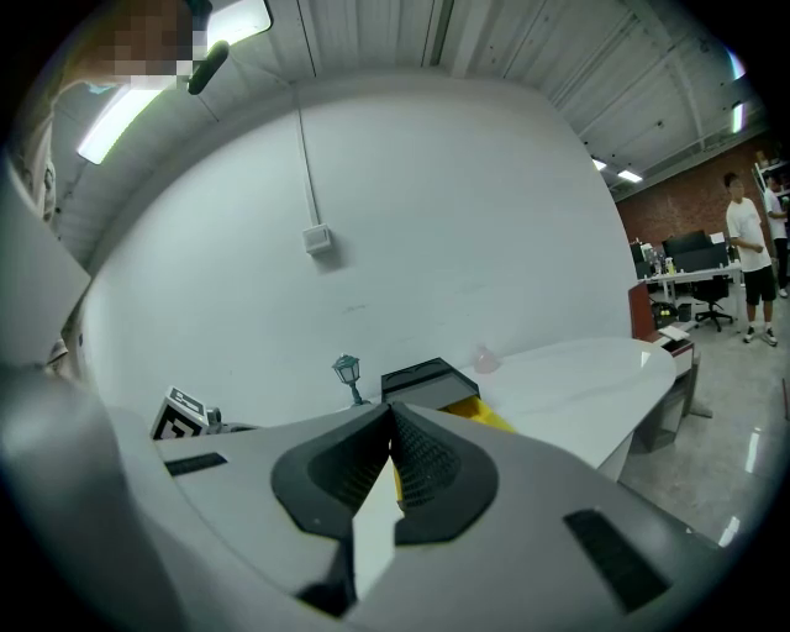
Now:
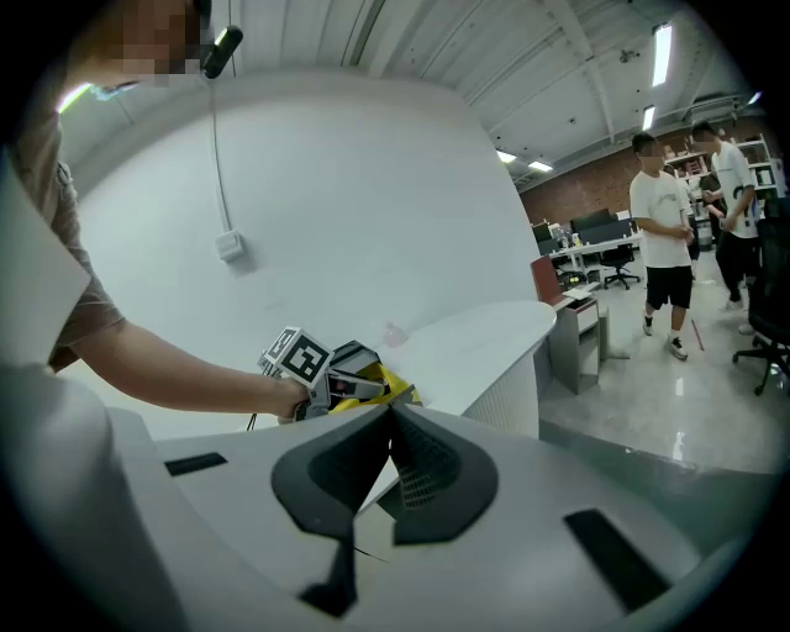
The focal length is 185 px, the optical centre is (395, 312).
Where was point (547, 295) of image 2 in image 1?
[642, 331]
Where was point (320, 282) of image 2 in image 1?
[410, 288]
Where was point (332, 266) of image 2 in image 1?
[425, 272]
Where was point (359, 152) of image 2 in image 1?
[455, 152]
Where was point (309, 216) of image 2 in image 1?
[403, 217]
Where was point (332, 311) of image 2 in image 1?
[420, 323]
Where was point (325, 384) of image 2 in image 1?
hidden
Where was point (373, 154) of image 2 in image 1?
[469, 155]
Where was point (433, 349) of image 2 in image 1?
[538, 389]
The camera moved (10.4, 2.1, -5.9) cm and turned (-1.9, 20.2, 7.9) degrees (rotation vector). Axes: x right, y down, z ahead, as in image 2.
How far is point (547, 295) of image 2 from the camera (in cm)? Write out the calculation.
Match in image 1: (642, 331)
Lens distortion: too large to triangulate
Depth by eye ≈ 136.2 cm
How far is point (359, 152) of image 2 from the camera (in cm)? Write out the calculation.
Match in image 1: (455, 152)
Lens distortion: too large to triangulate
Depth by eye ≈ 73.5 cm
